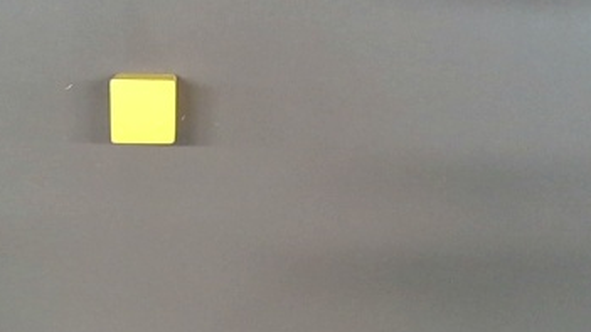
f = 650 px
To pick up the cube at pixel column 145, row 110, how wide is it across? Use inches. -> 2.1 in
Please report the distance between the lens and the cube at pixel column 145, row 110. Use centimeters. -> 49.9 cm
